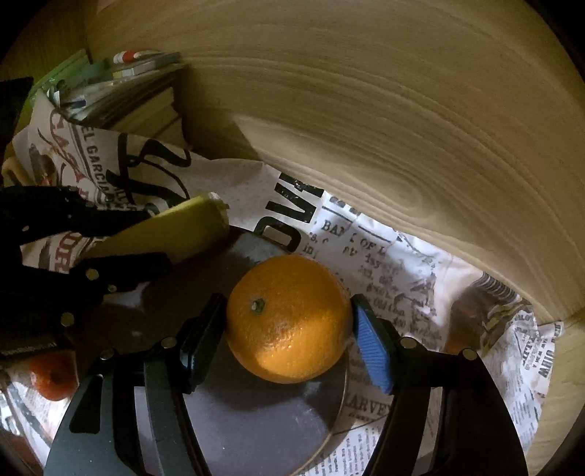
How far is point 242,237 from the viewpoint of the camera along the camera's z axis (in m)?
0.158

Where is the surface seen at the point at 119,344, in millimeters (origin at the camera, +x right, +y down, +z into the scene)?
(-124, 75, 120)

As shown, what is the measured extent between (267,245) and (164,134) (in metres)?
0.172

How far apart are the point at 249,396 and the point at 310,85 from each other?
0.683 ft

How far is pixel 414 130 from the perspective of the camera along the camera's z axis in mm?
115

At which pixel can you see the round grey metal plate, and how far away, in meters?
(263, 413), 0.110 meters

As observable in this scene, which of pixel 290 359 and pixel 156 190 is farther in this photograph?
pixel 156 190

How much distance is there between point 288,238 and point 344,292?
0.105m

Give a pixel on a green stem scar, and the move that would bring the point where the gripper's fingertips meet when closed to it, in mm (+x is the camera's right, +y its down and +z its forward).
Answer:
(258, 306), offset (-13, -9, -36)

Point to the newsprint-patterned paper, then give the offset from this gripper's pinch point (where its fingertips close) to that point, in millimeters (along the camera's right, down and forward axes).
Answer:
(384,256), offset (86, -24, 59)

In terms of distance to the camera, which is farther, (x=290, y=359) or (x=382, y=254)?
(x=382, y=254)

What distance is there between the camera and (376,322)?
8.5 cm

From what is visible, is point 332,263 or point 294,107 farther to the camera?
point 332,263

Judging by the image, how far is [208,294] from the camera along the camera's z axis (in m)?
0.148

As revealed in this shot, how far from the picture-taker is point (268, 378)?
0.087 m

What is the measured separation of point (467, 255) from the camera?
152mm

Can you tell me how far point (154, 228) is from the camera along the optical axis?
116 millimetres

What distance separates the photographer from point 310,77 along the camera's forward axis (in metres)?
0.122

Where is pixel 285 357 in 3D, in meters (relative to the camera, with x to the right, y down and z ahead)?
(-0.001, 0.046, 0.082)

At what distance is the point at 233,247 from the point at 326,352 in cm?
10.0
